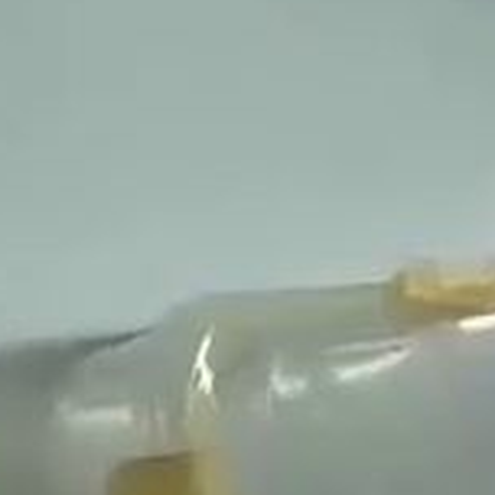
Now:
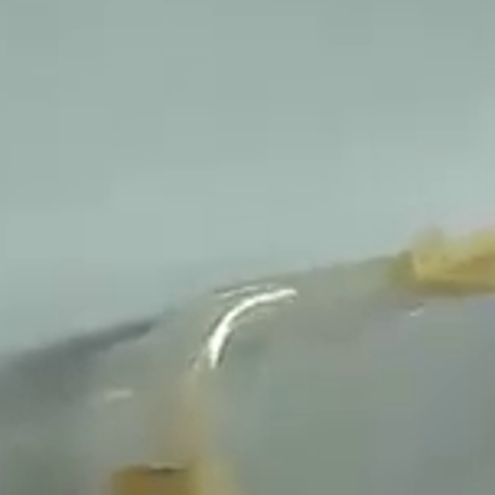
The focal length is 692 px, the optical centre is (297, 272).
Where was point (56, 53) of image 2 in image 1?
[64, 71]
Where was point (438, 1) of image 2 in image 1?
[426, 79]
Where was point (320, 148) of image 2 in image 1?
[305, 204]
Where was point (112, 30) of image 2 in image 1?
[119, 59]
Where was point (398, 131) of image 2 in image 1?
[379, 199]
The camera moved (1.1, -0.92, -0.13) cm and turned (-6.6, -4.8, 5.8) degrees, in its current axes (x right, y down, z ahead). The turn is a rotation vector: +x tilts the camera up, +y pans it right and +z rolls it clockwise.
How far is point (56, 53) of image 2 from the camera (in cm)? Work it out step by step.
Match in image 1: (64, 71)
Lens distortion: too large to triangulate
Estimated depth ≈ 17.9 cm
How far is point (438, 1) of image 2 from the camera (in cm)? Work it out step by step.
Match in image 1: (426, 79)
Lens distortion: too large to triangulate
Estimated depth ≈ 30.6 cm
